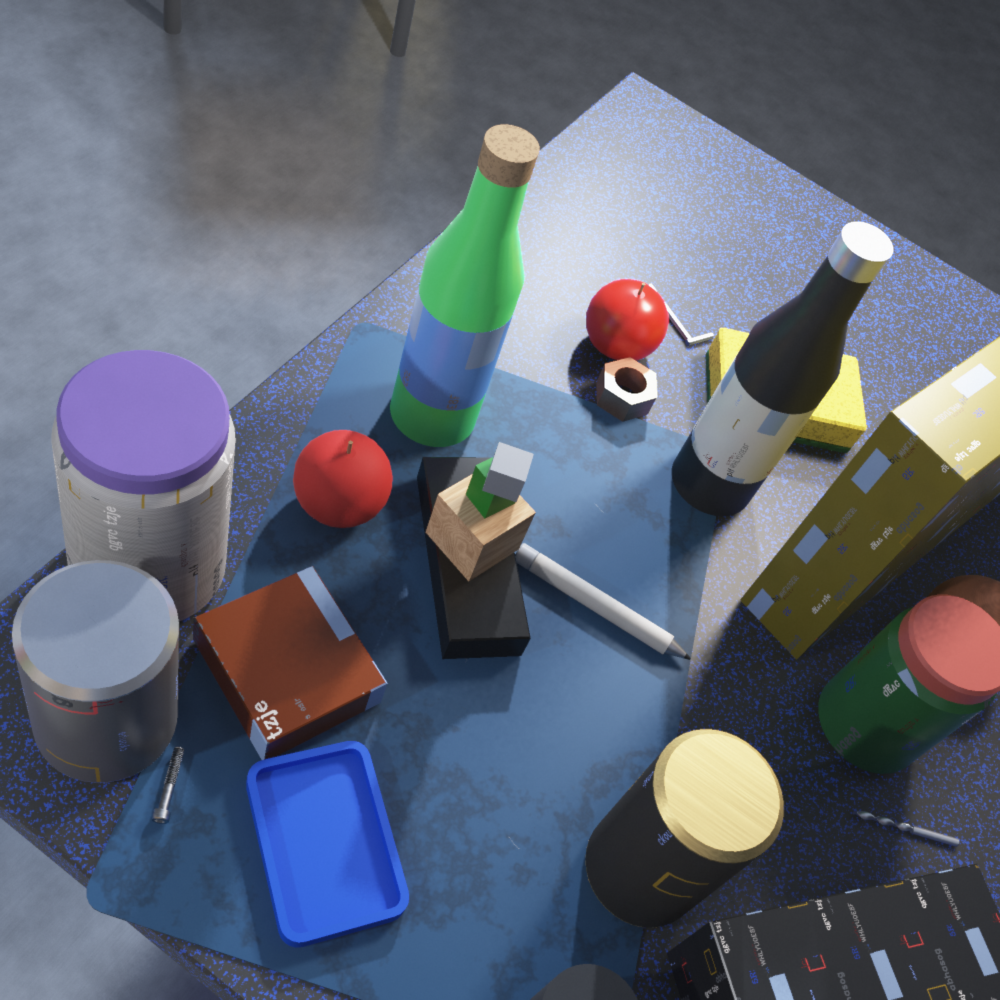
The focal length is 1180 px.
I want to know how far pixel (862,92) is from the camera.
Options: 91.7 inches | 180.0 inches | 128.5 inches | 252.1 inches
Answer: 91.7 inches
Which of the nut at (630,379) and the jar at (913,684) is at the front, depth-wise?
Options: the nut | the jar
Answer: the jar
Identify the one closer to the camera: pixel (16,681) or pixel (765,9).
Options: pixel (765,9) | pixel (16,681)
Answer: pixel (16,681)
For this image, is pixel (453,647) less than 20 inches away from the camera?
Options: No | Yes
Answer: No
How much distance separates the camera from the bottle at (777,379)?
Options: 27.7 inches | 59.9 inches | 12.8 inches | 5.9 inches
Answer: 27.7 inches
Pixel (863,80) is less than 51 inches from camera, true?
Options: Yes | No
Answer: No
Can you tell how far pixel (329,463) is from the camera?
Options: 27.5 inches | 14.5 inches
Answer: 27.5 inches
